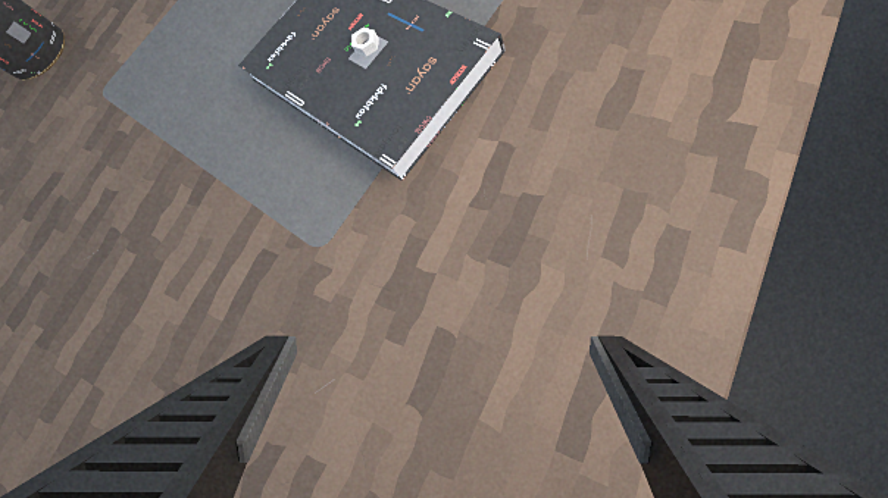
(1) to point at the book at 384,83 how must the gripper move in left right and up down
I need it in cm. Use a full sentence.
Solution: You point straight at the book at 384,83 after moving 4.6 centimetres to the left and 2.5 centimetres up.
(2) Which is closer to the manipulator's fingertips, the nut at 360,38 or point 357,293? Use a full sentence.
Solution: Between the nut at 360,38 and point 357,293, the closer to the fingers is point 357,293.
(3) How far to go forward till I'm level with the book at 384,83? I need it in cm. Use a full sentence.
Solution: The axial distance from the jaws to the book at 384,83 is 33.6 centimetres.
